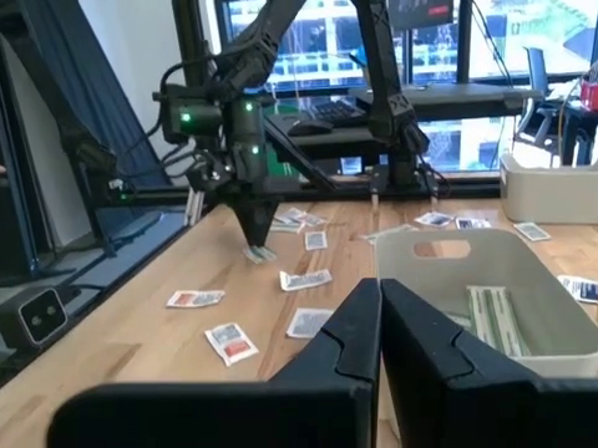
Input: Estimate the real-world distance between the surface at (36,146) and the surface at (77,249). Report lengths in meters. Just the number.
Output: 0.722
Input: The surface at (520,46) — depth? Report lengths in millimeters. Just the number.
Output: 3046
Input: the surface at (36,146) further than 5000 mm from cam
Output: Nope
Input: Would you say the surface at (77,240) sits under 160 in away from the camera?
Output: Yep
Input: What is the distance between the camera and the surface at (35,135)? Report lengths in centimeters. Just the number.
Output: 258.5
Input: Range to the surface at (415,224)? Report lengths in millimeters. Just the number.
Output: 620
